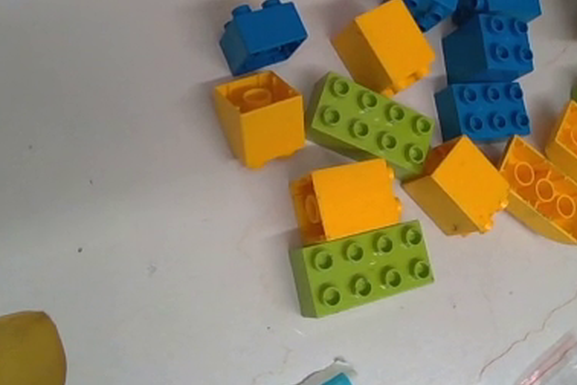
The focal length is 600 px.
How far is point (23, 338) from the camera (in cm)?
8.5
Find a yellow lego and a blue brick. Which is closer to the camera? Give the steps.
Yellow lego: pixel (385, 51), depth ≈ 30.2 cm
Blue brick: pixel (260, 38), depth ≈ 27.4 cm
Comparison: 27.4 < 30.2
Closer: blue brick
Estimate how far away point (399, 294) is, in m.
0.303
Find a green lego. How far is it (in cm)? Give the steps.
Pixel: (347, 272)
Edge pixels: (297, 285), (426, 255)
Span in pixels = √((426 - 297)² + (285 - 255)²) = 132 px
Physical span ≈ 6.5 cm
Distance = focal length × physical span / span in pixels = 600 × 6.5 / 132 = 29.5 cm
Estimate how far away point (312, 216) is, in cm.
27.7
